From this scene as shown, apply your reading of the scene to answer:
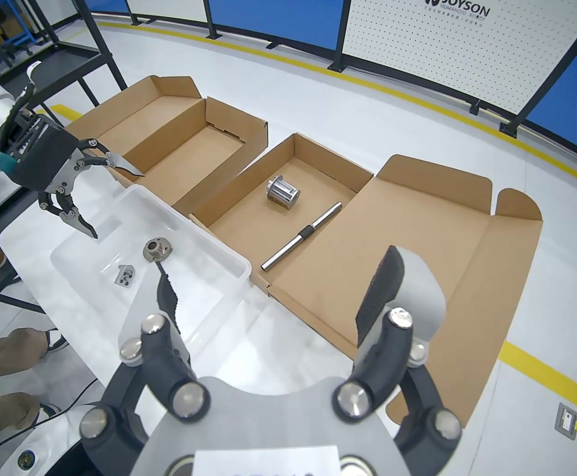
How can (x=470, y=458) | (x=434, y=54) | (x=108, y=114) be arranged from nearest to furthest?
(x=470, y=458)
(x=108, y=114)
(x=434, y=54)

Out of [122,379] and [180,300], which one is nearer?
[122,379]

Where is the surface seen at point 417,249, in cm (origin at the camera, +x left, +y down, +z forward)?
(-20.1, 2.1, 34.3)

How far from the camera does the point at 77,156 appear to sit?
27.1 centimetres

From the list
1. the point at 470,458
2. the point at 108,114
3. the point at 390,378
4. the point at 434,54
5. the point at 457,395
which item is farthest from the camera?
the point at 434,54

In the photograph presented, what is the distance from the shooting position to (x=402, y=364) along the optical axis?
67 mm

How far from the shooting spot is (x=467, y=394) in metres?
0.206

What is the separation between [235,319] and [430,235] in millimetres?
358

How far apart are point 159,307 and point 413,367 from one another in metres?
0.097

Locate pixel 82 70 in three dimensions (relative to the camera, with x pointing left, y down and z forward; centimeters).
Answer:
(55.6, -45.1, 52.4)

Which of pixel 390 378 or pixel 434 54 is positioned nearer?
pixel 390 378

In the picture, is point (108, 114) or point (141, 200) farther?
point (108, 114)

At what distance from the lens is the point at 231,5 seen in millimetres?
1454

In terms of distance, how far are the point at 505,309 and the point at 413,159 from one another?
0.866ft

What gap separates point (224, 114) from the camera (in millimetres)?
559

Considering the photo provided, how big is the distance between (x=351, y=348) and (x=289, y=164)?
0.439 metres

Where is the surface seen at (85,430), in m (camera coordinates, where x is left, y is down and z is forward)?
(0.056, 0.053, 0.054)

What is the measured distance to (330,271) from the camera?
34.6cm

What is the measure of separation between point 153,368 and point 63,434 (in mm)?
1005

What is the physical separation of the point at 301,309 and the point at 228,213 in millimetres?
284

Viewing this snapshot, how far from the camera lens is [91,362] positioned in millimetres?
344

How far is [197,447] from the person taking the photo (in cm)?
4.8

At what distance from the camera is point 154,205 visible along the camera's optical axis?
411mm
